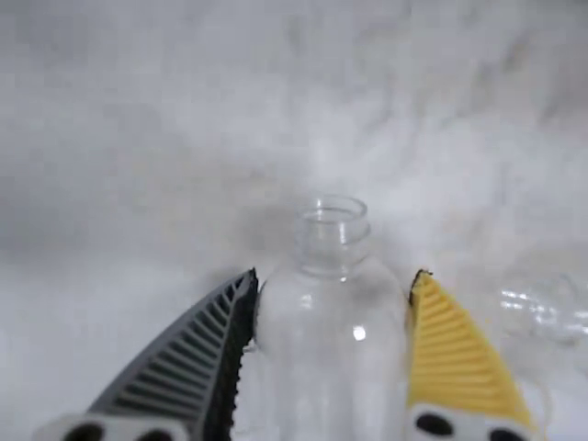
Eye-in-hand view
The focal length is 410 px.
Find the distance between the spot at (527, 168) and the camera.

132 millimetres

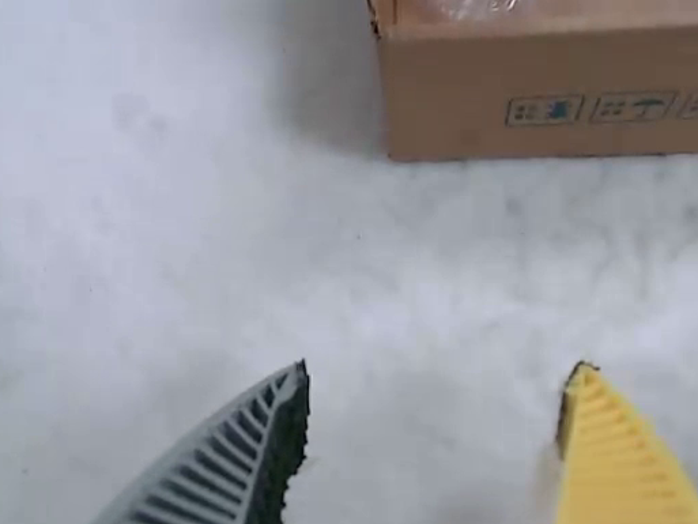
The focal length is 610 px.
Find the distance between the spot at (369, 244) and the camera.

179 millimetres

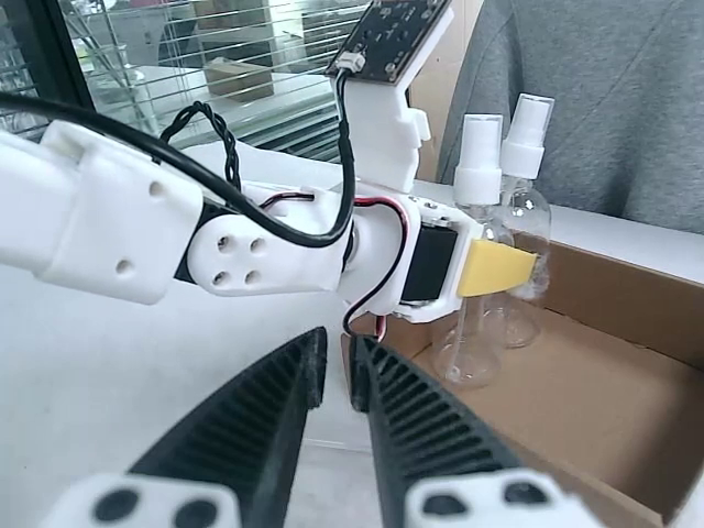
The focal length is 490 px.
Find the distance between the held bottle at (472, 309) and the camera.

326 millimetres

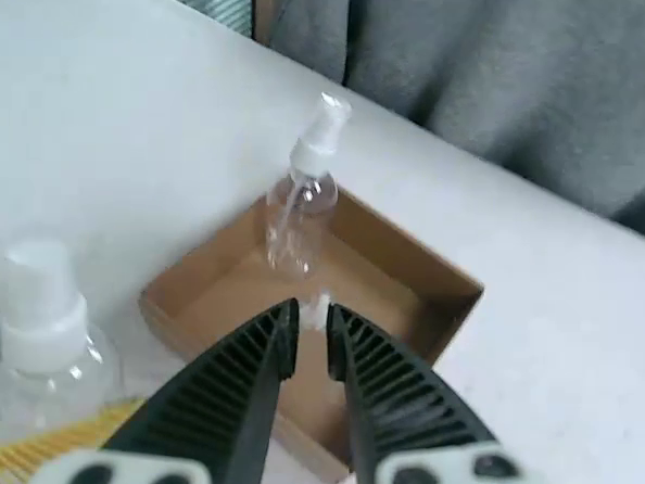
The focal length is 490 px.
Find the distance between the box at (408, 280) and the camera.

384 millimetres

